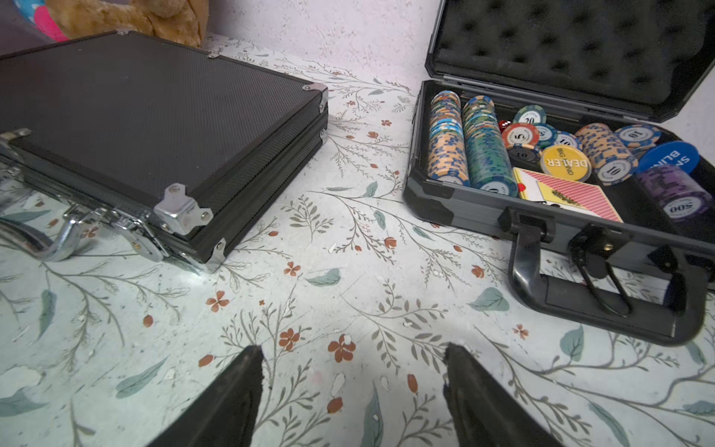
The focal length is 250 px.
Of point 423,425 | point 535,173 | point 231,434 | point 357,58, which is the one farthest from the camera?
point 357,58

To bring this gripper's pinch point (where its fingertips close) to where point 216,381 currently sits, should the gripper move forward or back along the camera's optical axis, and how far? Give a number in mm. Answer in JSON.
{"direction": "back", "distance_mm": 18}

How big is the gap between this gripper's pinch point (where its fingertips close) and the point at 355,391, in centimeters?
7.3

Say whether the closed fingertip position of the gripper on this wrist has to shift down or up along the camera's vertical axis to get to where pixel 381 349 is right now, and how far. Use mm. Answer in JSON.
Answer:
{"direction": "down", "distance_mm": 31}

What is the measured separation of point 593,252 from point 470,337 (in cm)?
12.6

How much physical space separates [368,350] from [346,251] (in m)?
0.076

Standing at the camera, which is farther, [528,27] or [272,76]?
[528,27]

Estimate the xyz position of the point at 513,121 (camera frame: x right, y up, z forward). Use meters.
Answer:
(0.218, 0.124, 0.342)

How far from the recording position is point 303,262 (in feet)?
0.673

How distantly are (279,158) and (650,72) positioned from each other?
467 millimetres

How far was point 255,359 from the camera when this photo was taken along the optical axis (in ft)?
0.288

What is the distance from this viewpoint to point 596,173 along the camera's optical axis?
295mm

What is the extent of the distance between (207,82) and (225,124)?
0.084 metres

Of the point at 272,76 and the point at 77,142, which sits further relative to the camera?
the point at 272,76

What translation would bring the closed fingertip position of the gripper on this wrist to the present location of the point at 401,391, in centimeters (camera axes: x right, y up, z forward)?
(2.9, -4.8, 5.8)

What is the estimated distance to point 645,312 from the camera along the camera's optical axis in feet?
0.595

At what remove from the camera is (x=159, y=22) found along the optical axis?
0.382 metres

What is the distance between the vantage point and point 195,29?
41.8 centimetres

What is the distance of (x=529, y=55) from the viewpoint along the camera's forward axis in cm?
33.2

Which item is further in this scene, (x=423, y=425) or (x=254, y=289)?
(x=254, y=289)

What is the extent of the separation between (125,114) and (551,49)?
479 millimetres

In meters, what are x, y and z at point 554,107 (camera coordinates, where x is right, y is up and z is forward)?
(0.271, 0.140, 0.337)

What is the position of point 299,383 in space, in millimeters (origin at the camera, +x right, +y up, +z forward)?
(-33, -93, 151)

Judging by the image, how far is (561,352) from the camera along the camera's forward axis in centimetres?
17.8

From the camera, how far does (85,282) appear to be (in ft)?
0.583

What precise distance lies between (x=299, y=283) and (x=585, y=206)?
10.84 inches

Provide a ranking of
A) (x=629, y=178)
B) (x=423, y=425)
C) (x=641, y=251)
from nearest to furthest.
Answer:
(x=423, y=425)
(x=641, y=251)
(x=629, y=178)
